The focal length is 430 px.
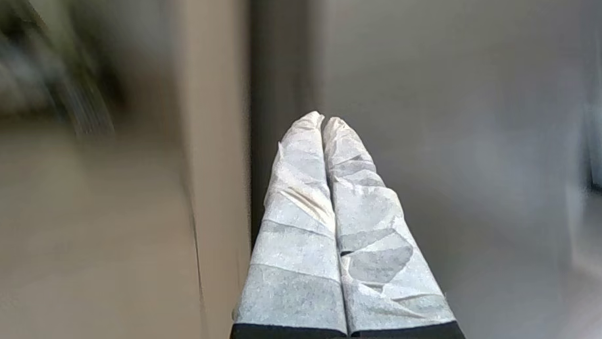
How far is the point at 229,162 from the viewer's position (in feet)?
1.361

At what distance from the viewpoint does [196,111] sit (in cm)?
37.9

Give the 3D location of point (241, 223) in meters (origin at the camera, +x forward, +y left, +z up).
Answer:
(0.446, 0.063, -0.056)

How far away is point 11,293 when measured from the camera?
1.284ft

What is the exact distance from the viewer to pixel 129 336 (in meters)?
0.438

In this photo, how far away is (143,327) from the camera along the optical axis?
43.9 cm

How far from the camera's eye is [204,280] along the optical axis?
0.450 meters

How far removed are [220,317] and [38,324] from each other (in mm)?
179

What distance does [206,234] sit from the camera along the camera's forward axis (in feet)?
1.414

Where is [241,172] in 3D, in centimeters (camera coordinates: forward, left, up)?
(42.4, 6.0, -0.3)

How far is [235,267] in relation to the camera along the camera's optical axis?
0.460 meters

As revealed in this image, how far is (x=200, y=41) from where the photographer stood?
1.168ft

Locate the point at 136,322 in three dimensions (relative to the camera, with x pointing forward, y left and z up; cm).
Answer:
(43.5, 16.9, -15.7)
